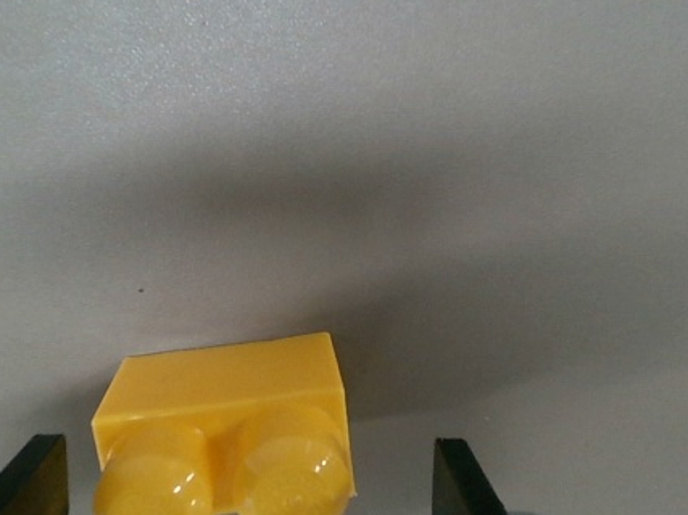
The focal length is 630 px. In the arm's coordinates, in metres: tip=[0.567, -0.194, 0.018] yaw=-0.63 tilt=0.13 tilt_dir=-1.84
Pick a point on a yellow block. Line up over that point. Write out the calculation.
Yellow block: pixel (224, 448)
Where the gripper would land: (252, 452)
Error right in the image ≈ -0.006 m
Error up in the image ≈ 0.009 m
Image right, in the arm's axes = (cos(yaw), sin(yaw)) = (cos(-0.63), sin(-0.63)) = (0.808, -0.589)
Image up, in the arm's axes = (-sin(yaw), cos(yaw)) = (0.589, 0.808)
Move = error right × image right + error up × image up = -0.006 × (0.808, -0.589) + 0.009 × (0.589, 0.808) = (0.000, 0.011) m
New position = tip + move = (0.567, -0.194) + (0.000, 0.011) = (0.567, -0.183) m
Length of the move = √(0.000² + 0.011²) = 0.011 m
Already lined up (within 0.02 m)? 0.011 < 0.02, so yes
